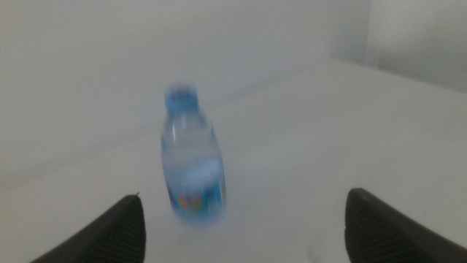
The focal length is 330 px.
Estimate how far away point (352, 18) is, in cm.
79.2
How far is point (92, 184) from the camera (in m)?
0.475
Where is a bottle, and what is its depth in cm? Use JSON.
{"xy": [198, 198], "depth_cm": 35.1}
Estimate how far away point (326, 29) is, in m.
0.753
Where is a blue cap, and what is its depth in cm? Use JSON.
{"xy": [184, 103], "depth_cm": 30.8}
